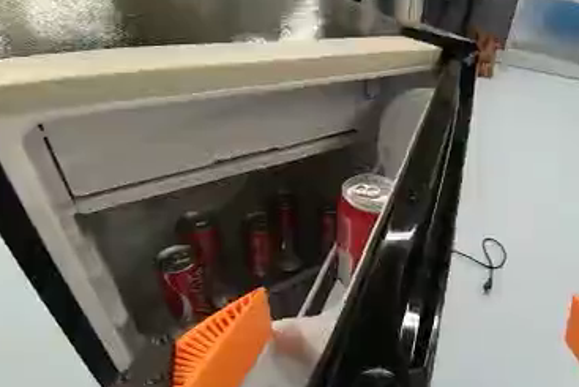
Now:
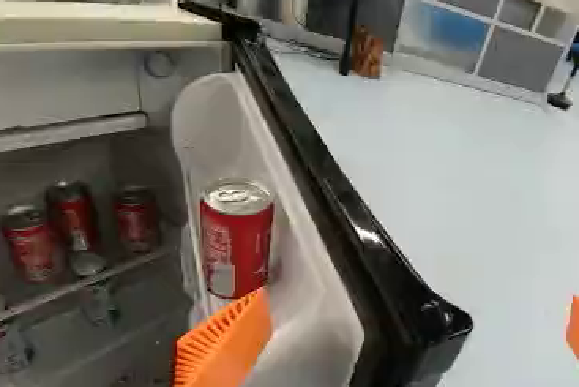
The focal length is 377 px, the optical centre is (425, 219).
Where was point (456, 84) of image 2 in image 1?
[572, 78]
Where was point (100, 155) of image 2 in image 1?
[305, 167]
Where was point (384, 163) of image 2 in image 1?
[503, 164]
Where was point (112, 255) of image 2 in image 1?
[310, 255]
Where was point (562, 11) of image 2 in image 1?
out of view
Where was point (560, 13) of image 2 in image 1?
out of view
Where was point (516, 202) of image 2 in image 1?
out of view
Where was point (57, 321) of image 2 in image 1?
hidden
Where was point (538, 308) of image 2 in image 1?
out of view
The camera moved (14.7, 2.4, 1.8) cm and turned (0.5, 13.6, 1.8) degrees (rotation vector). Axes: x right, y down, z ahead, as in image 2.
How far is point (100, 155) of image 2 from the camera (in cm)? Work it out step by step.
In image 1: (305, 167)
Lens distortion: too large to triangulate
Depth by eye ≈ 59.8 cm
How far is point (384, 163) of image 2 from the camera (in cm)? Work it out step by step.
In image 1: (503, 164)
Lens distortion: small
With the camera's turn undone = (503, 164) rotated by (-0.5, -13.6, -1.8) degrees = (411, 167)
Disparity in x = 411 − 384 = 27 px
Pixels from centre = 411 − 425 = -14 px
Depth = (focal length × move right − pixels from centre × move ahead) ÷ disparity = (377 × 14.7 − (-14) × 1.8) ÷ 27 = (5541.9 − (-25.2)) ÷ 27 = 5567.1 ÷ 27 = 206.2 cm
